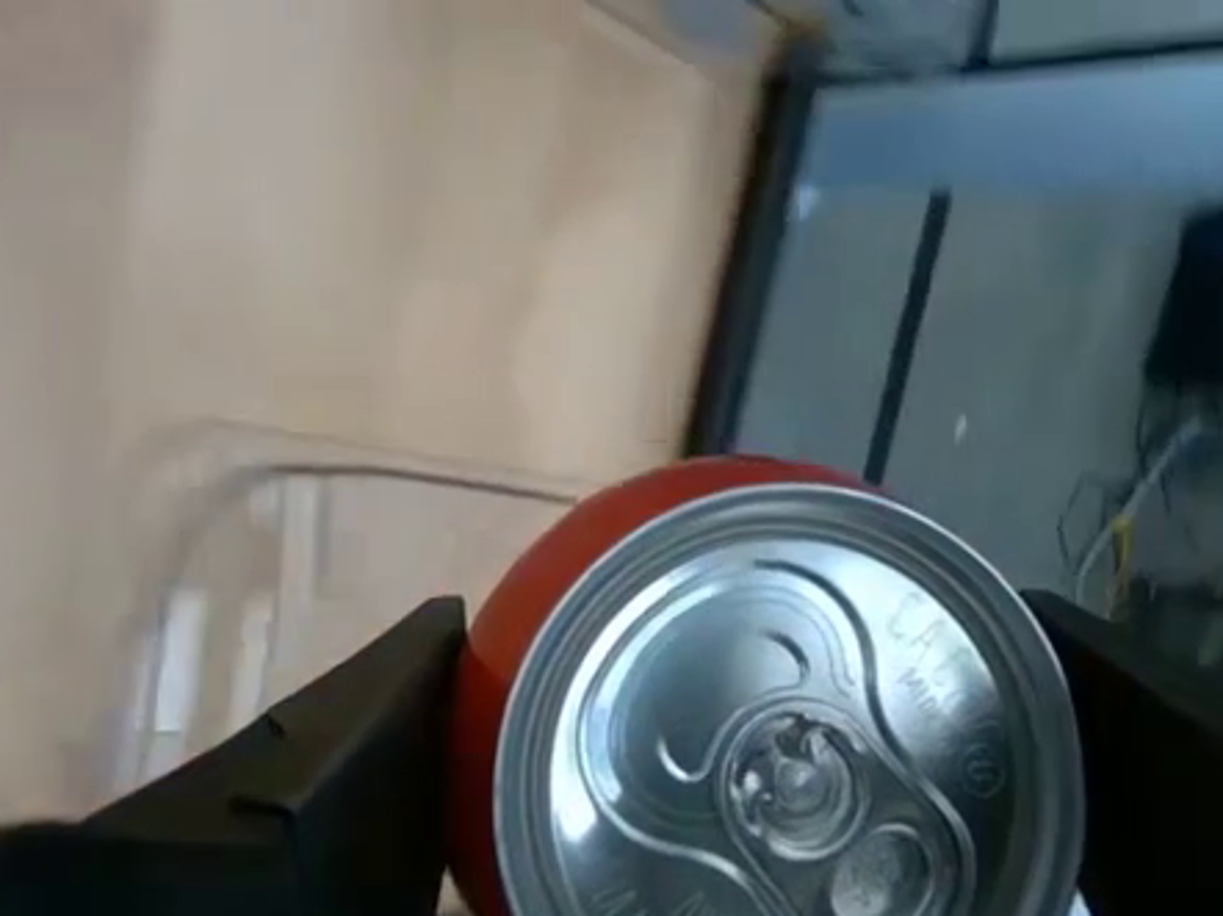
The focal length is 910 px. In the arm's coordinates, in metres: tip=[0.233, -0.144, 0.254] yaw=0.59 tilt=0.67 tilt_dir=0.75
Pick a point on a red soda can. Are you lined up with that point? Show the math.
Red soda can: pixel (765, 731)
Going straight down, the gripper lands at: (747, 653)
Gap right in the picture ~ -0.018 m
Gap up in the picture ~ 0.006 m, after correcting for the viewing angle (in raw pixels, the point is below the landing spot)
Picture right, in the arm's axes = (cos(yaw), sin(yaw)) = (cos(0.59), sin(0.59)) = (0.831, 0.556)
Picture up, in the arm's axes = (-sin(yaw), cos(yaw)) = (-0.556, 0.831)
Move = gap right * picture right + gap up * picture up = -0.018 * (0.831, 0.556) + 0.006 * (-0.556, 0.831) = (-0.018, -0.005) m
New position = tip + move = (0.233, -0.144) + (-0.018, -0.005) = (0.215, -0.149) m
Length of the move = sqrt((-0.018)**2 + (-0.005)**2) = 0.019 m
Lined up (within 0.02 m)? 0.019 < 0.02, so yes
